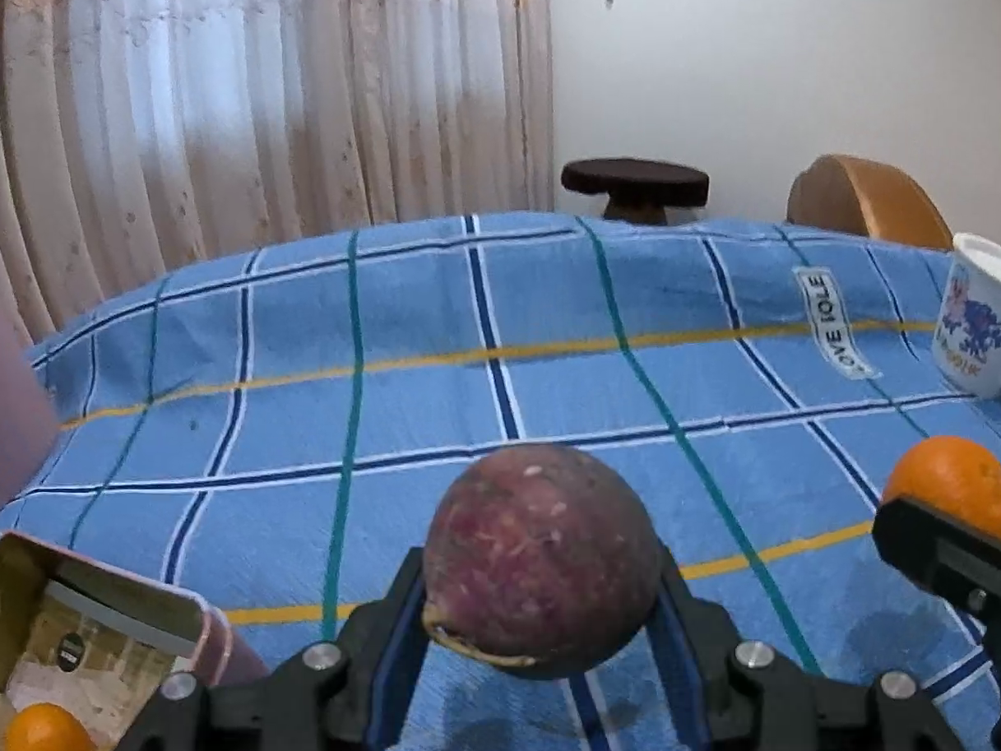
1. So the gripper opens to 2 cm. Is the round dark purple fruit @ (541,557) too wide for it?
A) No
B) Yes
B
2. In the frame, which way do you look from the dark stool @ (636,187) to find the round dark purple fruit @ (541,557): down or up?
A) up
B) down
B
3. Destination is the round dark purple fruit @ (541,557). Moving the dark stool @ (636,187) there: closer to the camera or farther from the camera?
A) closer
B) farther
A
